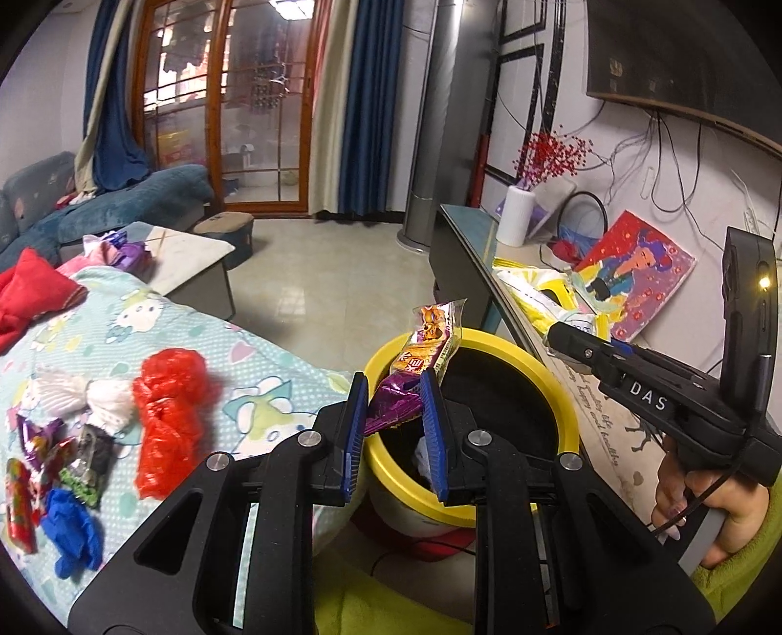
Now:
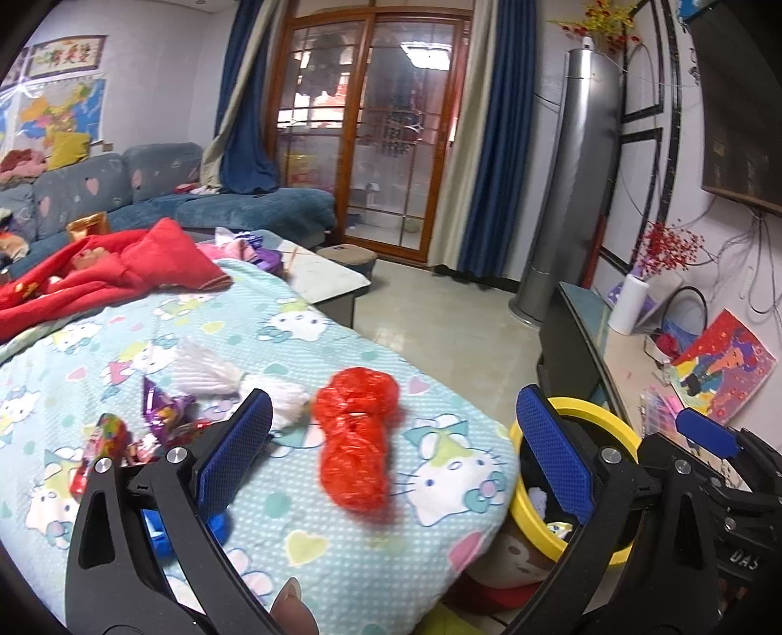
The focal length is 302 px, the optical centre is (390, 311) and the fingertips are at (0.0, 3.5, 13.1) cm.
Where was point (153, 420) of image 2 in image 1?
[29, 452]
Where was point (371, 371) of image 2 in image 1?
[174, 351]
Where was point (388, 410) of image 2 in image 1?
[195, 388]
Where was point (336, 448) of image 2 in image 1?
[146, 440]
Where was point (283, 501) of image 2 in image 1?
[131, 501]
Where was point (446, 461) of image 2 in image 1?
[264, 432]
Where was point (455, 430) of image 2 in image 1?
[278, 394]
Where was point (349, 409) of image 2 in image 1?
[155, 396]
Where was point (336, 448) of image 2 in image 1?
[145, 439]
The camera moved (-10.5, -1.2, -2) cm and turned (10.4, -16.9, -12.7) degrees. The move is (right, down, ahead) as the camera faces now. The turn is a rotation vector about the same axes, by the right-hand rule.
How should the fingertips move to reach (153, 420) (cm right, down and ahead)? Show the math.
In image 1: (29, 452)
Lens distortion: too large to triangulate
Depth ~ 16.7 cm
Right of the camera ~ -18.3 cm
Down from the camera ~ 8.4 cm
Offset = (right, down, depth) - fingertips = (-18.3, 8.4, 16.7) - (0.0, 3.5, 13.1) = (-18.3, 4.9, 3.6) cm
If I closed now, would that point be between the fingertips? no
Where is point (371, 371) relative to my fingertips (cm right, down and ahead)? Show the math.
In image 1: (174, 351)
Lens distortion: too large to triangulate
Depth ~ 26.1 cm
Right of the camera = (x - centre x) * depth / focal length = (371 - 390) * 26.1 / 302 = -1.6 cm
Down from the camera = (y - centre y) * depth / focal length = (371 - 311) * 26.1 / 302 = 5.2 cm
Offset = (right, down, depth) - fingertips = (-1.6, 5.2, 26.1) - (0.0, 3.5, 13.1) = (-1.6, 1.7, 13.0) cm
If I closed now, would that point be between the fingertips? no
